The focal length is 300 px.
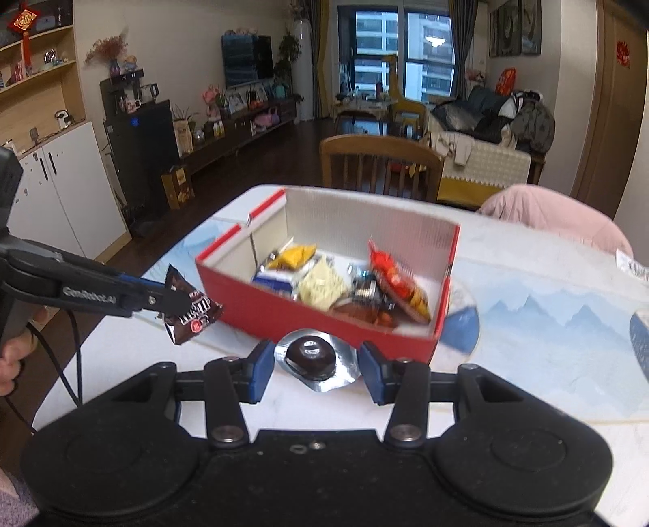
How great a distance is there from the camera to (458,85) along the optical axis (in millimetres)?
3547

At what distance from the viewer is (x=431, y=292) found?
0.426 meters

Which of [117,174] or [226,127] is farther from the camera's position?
[226,127]

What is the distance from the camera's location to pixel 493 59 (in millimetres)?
2643

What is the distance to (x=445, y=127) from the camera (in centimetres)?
209.7

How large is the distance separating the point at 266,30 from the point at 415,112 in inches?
98.75

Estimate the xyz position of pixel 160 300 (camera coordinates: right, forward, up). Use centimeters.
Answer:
(-10.8, 18.7, -1.7)

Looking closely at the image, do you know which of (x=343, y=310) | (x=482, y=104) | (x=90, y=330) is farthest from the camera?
(x=482, y=104)

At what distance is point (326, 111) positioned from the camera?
435.5 cm

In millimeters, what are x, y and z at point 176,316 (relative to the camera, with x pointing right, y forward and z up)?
(-107, 210, -30)

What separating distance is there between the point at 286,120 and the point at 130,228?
283.0cm

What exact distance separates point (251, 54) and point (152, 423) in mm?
4231

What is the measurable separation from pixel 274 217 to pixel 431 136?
5.411 feet

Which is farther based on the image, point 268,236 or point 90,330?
point 90,330

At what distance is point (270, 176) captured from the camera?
2625 mm

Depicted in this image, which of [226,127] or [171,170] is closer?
[171,170]

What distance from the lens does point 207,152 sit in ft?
8.389

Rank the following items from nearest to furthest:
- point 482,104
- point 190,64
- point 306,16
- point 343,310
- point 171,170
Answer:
1. point 343,310
2. point 171,170
3. point 190,64
4. point 482,104
5. point 306,16

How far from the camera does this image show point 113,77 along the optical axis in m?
1.523

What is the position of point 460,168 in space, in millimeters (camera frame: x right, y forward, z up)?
(916, 1719, 697)

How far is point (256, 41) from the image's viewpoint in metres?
3.013

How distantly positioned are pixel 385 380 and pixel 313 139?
3.840 metres

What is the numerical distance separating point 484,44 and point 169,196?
4523 mm
